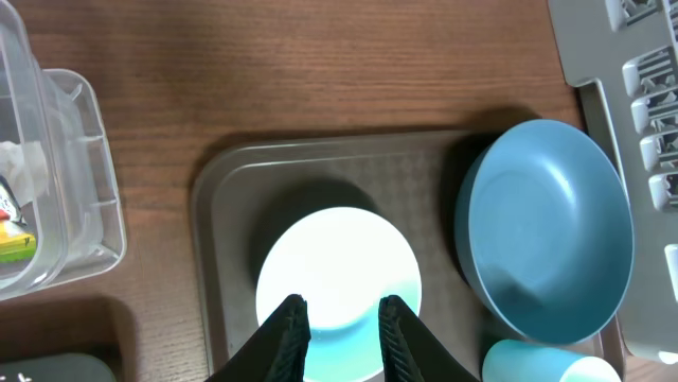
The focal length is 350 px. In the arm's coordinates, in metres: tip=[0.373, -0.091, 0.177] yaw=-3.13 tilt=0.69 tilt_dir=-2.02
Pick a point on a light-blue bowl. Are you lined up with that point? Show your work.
Light-blue bowl: pixel (545, 227)
Going straight down, the gripper lands at: (266, 271)
Offset right in the image ~ 0.295 m
Offset up in the image ~ 0.037 m
Image right, in the arm's axes = (cos(yaw), sin(yaw)) = (cos(-3.13), sin(-3.13)) = (-1.000, -0.012)
Image up, in the arm's axes = (-sin(yaw), cos(yaw)) = (0.012, -1.000)
Move = offset right * image right + offset up * image up = 0.295 * (-1.000, -0.012) + 0.037 * (0.012, -1.000) = (-0.295, -0.041) m
Target = tip + move = (0.373, -0.091) + (-0.295, -0.041) = (0.078, -0.132) m
Length of the move = sqrt((-0.295)**2 + (-0.041)**2) = 0.298 m
Lined up (within 0.02 m)? 0.298 >= 0.02, so no
